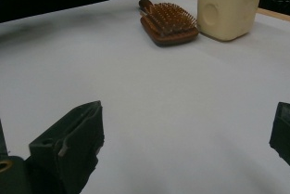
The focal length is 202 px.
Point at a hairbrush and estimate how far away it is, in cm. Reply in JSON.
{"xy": [170, 24], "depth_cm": 33.7}
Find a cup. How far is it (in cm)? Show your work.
Position in the image: (227, 10)
Edge pixels: (197, 15), (255, 15)
Size in pixels = 255 - 197 = 58 px
Physical size ≈ 9.5 cm
Distance from the camera = focal length · physical size / size in pixels = 202 · 9.5 / 58 = 33.1 cm
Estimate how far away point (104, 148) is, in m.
0.19
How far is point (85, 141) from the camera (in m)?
0.07
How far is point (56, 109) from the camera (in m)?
0.23
